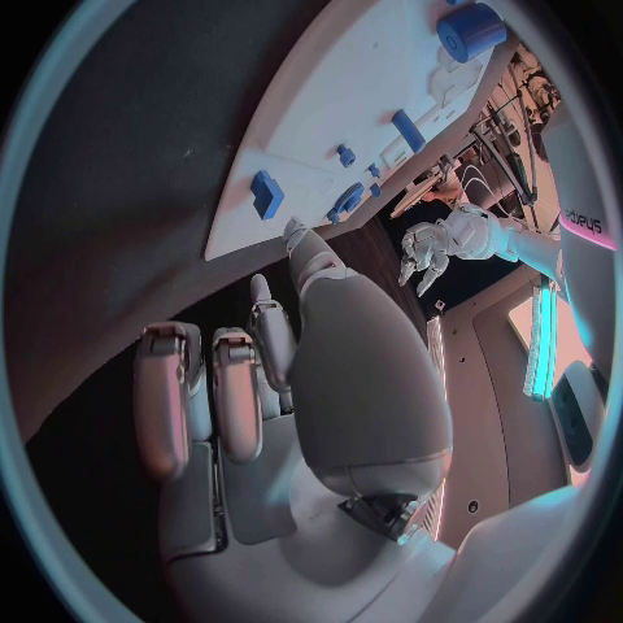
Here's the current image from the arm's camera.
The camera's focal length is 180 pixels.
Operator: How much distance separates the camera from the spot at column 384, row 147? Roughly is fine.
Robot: Depth: 19 centimeters.
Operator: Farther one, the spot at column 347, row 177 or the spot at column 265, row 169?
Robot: I think the spot at column 347, row 177.
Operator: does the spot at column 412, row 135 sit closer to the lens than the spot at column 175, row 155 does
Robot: nope
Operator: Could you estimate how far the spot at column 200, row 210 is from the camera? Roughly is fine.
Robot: The depth is 11 centimeters.
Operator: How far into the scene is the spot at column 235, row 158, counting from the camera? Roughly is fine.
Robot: Its depth is about 10 centimeters.
